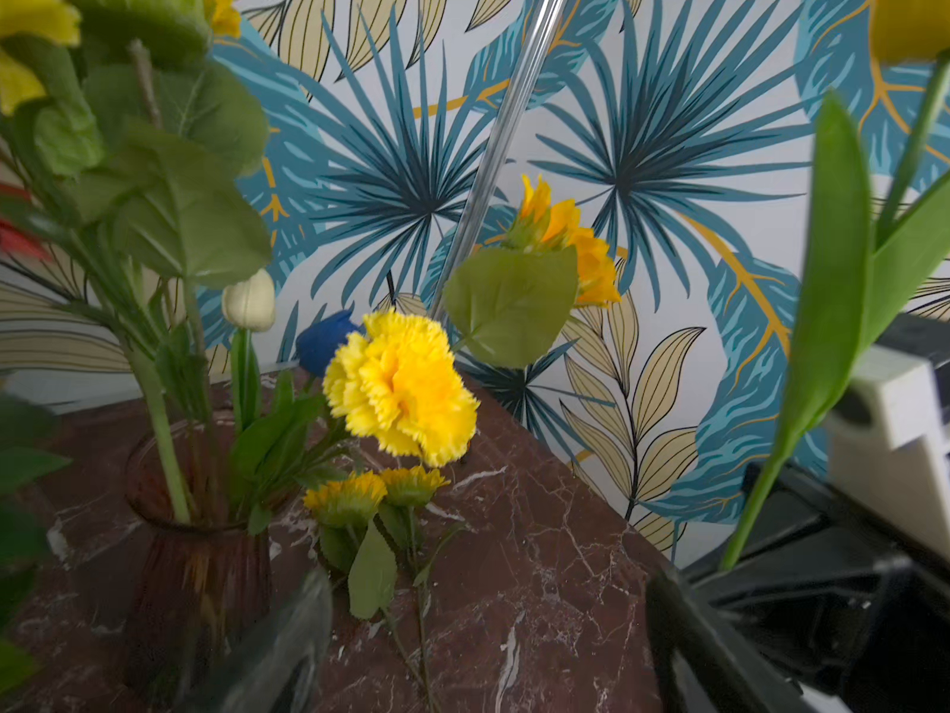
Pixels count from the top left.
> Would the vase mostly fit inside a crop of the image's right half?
no
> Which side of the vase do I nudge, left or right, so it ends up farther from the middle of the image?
right
